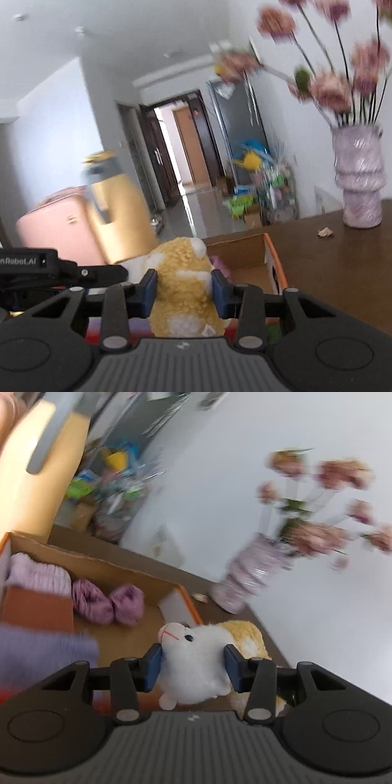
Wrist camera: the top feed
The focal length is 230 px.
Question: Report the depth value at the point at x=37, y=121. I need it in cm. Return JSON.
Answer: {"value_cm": 267.7}

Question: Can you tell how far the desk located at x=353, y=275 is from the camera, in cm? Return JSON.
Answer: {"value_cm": 31.3}

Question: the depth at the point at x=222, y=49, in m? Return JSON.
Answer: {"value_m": 3.171}

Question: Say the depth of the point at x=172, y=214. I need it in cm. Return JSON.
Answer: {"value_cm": 388.7}

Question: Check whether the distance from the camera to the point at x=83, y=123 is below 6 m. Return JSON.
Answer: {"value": true}

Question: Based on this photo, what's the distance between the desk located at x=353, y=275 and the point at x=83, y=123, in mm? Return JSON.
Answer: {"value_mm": 3067}

